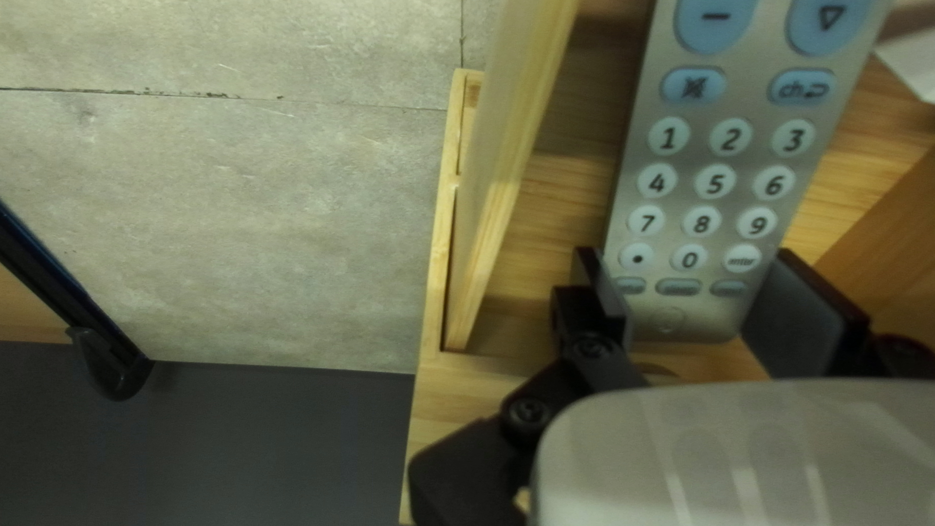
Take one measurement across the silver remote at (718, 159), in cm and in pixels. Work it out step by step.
Actual size ≈ 4.8 cm
Edges: (625, 139), (810, 179)
Apparent size = √((810 - 625)² + (179 - 139)²) = 189 px
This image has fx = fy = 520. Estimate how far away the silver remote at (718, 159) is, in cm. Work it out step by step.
Depth = focal length · actual size / apparent size = 520 · 4.8 / 189 = 13.2 cm
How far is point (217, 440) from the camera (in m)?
0.496
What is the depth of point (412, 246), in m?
0.360
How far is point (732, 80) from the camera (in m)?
0.120
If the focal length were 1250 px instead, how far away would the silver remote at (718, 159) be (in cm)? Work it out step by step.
Depth = focal length · actual size / apparent size = 1250 · 4.8 / 189 = 31.7 cm
